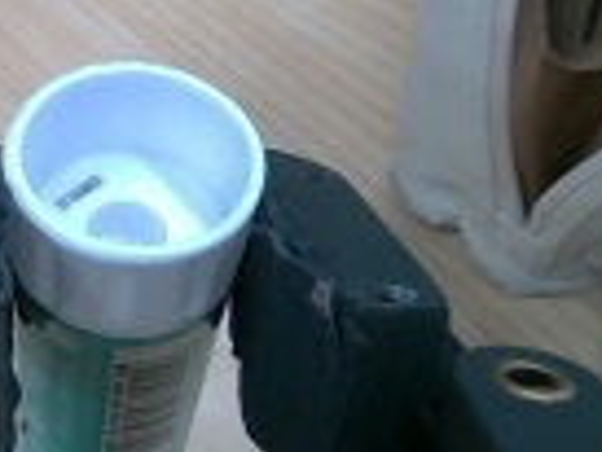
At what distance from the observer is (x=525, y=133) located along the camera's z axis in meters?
0.183

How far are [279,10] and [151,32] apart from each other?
0.112 feet

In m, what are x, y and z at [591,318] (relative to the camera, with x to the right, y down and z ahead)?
(0.054, 0.018, 0.210)

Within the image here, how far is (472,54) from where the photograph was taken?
0.587 ft

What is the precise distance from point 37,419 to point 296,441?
0.041 metres

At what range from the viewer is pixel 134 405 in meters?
0.102

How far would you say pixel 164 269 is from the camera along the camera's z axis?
0.280 ft

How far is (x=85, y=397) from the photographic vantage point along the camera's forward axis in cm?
10.0

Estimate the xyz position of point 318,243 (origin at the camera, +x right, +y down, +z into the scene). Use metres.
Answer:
(0.001, 0.001, 0.088)

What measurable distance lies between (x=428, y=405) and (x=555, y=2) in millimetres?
147

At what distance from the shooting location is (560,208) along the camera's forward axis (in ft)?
0.609

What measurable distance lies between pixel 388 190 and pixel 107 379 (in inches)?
5.26

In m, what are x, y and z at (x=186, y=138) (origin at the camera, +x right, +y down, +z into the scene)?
(-0.012, -0.009, 0.098)

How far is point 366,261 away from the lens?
0.279 feet

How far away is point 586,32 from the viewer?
9.22 inches

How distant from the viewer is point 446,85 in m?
0.189

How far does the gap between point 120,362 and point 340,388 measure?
0.025m

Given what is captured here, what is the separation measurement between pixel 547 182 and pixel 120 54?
0.351 ft
